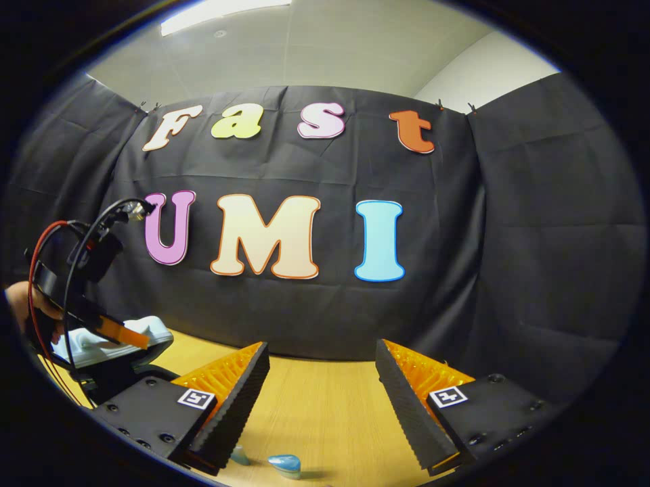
depth at point column 188, row 216:
654 millimetres
measured depth of point column 395, row 359:
110 millimetres
point column 416, row 368 camera range:
95 millimetres
range to point column 359, row 262:
716 millimetres
point column 185, row 274 distance from point column 359, row 262:
625 millimetres
